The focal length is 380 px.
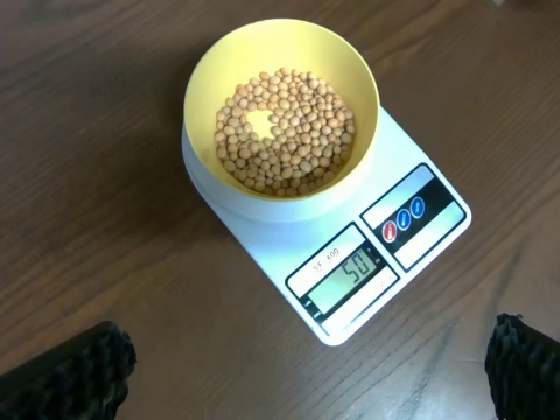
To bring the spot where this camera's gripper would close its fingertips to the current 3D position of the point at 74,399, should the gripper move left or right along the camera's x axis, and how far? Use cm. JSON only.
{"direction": "left", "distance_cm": 4.9}

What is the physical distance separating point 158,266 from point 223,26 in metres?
0.214

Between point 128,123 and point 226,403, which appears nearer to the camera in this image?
point 226,403

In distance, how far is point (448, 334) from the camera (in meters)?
0.278

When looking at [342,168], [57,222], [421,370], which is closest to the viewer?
[342,168]

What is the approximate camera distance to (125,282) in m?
0.295

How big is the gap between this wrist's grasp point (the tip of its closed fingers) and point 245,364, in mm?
203

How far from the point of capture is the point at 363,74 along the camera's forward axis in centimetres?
23.7

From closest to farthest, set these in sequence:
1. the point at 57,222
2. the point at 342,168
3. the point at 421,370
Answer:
the point at 342,168 < the point at 421,370 < the point at 57,222

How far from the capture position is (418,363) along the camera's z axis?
27.5 centimetres

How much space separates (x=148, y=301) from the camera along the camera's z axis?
29.1 cm

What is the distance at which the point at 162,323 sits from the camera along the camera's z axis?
0.287 meters

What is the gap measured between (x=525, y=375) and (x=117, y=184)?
11.85 inches

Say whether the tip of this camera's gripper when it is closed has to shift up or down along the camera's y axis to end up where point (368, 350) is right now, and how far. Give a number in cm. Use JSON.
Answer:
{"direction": "down", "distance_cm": 7.1}

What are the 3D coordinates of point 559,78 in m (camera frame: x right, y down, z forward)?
(0.252, -0.119, 0.319)

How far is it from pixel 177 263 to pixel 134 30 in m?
0.208

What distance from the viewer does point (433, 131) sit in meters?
0.313

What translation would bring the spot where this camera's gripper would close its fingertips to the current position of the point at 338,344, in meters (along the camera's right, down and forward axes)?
(0.035, 0.062, 0.171)

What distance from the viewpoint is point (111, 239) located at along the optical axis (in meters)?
0.302

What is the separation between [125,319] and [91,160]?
0.129 meters

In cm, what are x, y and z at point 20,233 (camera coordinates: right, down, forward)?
(-19.8, 1.8, 30.6)

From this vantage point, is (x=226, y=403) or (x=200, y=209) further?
(x=200, y=209)

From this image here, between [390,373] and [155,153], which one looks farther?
[155,153]

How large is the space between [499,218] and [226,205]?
218mm

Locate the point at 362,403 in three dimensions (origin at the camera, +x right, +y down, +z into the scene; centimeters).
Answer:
(6.0, 14.1, 27.0)

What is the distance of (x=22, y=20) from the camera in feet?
1.136

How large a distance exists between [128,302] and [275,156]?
0.510 feet
